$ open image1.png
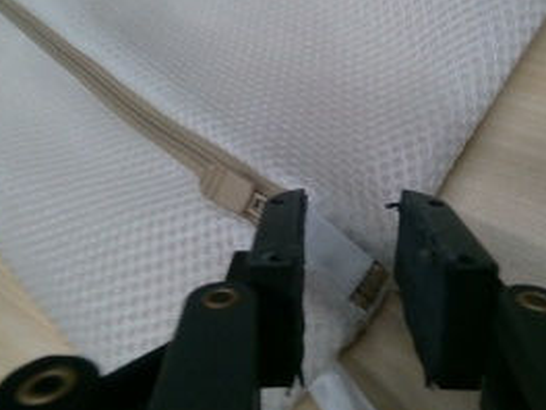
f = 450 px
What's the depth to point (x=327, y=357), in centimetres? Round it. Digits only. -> 10
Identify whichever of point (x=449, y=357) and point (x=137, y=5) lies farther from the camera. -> point (x=137, y=5)
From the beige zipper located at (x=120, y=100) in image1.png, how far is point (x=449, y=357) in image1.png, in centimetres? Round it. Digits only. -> 15
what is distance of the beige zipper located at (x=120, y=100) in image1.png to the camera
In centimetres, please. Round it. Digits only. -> 18
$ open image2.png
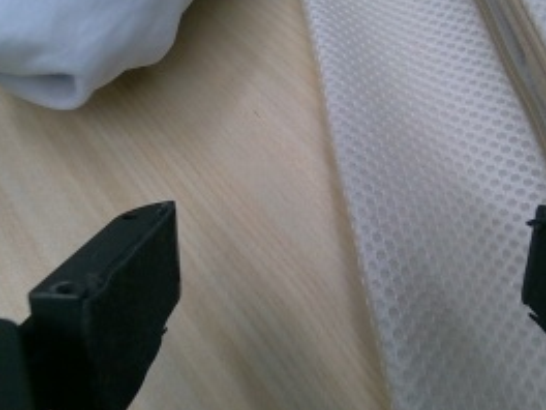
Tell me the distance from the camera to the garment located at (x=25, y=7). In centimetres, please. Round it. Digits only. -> 12
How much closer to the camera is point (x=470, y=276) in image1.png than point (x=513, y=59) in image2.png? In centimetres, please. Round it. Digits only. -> 8
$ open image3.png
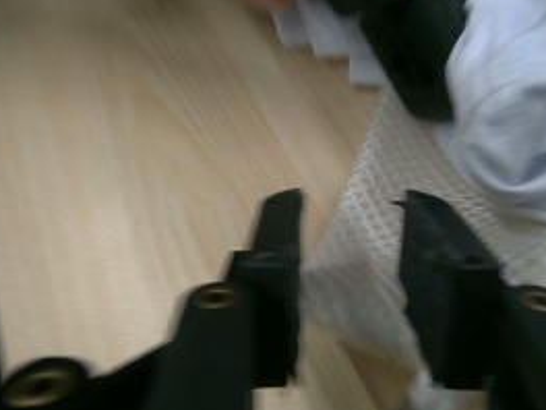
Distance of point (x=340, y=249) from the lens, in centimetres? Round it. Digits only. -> 12
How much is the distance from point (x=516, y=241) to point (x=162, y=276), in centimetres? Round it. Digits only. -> 10
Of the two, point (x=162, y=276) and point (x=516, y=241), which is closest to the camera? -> point (x=516, y=241)
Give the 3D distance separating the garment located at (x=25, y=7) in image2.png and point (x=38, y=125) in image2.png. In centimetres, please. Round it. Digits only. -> 4
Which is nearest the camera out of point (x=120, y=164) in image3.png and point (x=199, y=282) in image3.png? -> point (x=199, y=282) in image3.png
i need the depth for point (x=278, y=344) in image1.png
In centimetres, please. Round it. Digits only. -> 7
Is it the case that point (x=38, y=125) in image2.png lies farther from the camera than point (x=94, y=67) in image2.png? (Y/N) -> Y
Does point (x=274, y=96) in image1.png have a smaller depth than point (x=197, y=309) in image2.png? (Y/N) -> N
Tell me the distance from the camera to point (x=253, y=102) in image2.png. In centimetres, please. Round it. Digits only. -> 16
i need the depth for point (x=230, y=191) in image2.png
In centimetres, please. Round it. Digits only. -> 14
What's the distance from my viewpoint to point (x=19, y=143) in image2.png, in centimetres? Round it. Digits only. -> 15
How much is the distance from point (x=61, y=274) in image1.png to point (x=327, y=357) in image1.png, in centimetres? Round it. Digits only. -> 9
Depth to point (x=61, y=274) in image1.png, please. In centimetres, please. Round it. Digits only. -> 14
